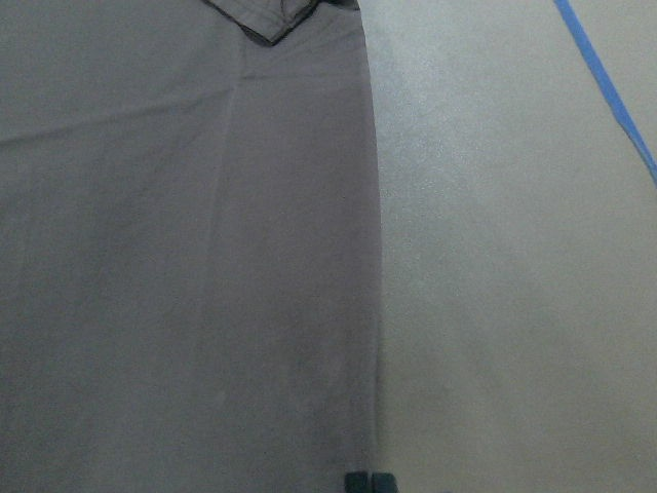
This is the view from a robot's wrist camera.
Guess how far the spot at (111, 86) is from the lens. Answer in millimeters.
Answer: About 416 mm
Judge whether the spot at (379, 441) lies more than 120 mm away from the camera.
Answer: Yep
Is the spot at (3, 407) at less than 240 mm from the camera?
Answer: Nope
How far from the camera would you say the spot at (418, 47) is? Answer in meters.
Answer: About 0.381 m
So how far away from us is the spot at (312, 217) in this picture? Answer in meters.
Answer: About 0.339 m
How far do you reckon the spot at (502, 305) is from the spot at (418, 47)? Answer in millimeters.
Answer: About 217 mm
